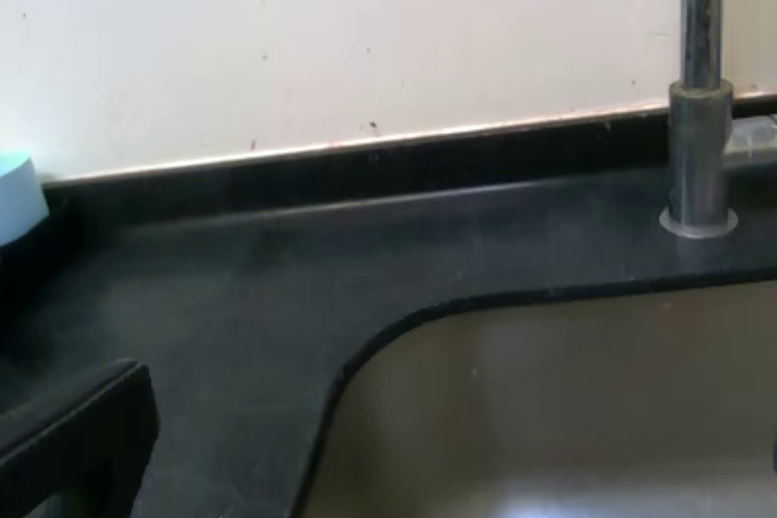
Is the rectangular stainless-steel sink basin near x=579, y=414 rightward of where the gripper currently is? Yes
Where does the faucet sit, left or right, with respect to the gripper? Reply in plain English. Right, no doubt.
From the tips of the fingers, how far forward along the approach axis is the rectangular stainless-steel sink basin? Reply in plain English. About 19.8 cm along the axis.
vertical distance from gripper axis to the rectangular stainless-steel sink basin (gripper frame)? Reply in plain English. Target offset 22.7 cm down.
